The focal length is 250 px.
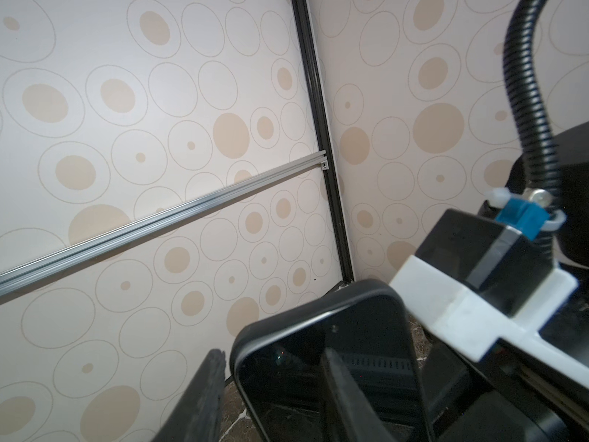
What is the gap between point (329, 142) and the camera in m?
0.824

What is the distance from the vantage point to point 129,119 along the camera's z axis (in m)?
0.467

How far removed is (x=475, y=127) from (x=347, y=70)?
1.149 feet

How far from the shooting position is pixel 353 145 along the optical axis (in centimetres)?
77.8

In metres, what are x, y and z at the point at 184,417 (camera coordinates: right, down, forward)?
(-0.028, 0.046, 0.060)

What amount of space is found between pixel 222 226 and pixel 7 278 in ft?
1.277

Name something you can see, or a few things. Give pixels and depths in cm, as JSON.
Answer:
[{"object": "phone", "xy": [277, 382], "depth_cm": 9.7}]

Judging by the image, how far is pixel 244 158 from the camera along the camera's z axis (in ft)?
2.142

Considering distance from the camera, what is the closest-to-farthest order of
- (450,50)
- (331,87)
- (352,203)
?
(450,50) < (331,87) < (352,203)

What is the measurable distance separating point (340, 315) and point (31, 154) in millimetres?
553

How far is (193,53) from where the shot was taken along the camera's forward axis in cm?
54.5

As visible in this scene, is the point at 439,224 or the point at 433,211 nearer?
the point at 439,224

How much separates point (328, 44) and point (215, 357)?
0.838 m

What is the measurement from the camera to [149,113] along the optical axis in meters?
0.491

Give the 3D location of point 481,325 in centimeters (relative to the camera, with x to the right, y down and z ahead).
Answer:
(6.8, 3.5, 9.8)

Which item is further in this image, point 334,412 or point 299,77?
point 299,77

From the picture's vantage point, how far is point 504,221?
110 mm

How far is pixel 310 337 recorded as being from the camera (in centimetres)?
9.7
